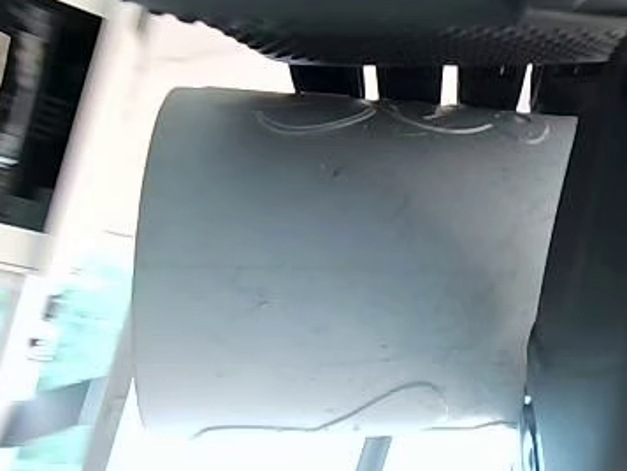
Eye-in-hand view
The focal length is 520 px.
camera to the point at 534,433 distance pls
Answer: ~72 mm
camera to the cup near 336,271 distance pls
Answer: ~86 mm
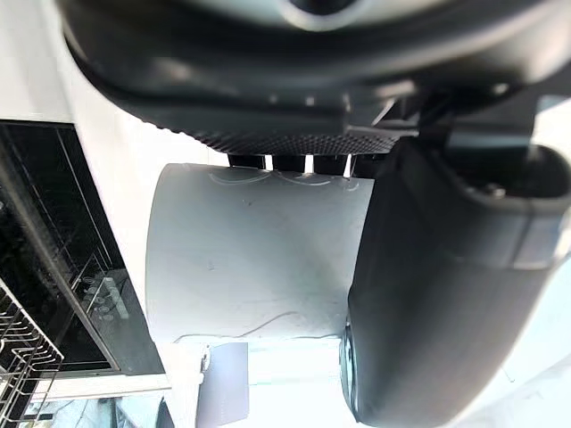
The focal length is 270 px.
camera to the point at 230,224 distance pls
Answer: ~84 mm
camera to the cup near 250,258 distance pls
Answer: ~82 mm
